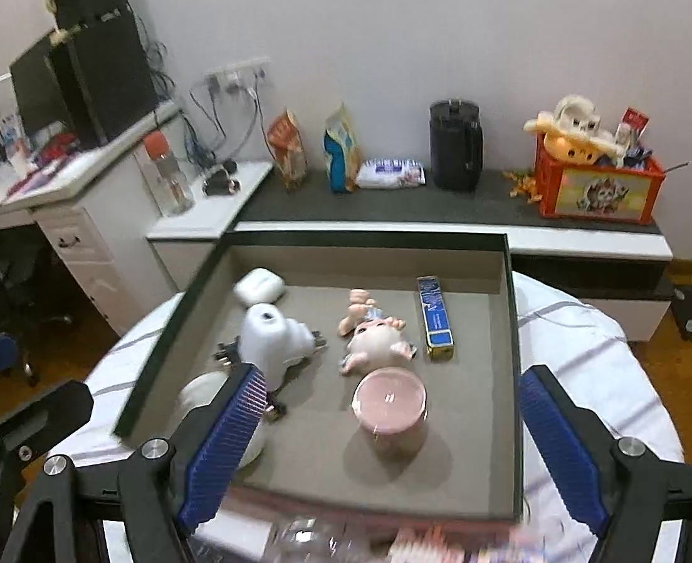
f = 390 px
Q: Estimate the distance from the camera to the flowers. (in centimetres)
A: No flowers in view, so I can't say.
Q: How far is the surface at (542,381) from the surface at (467,176)? (in centimetres)
A: 95.1 centimetres
Q: The pink round jar closer than 40 centimetres to the lens?
A: yes
Q: Where in the image do you see a pink pig doll, and how far from the camera (in centimetres)?
A: (376,334), 26.8 centimetres
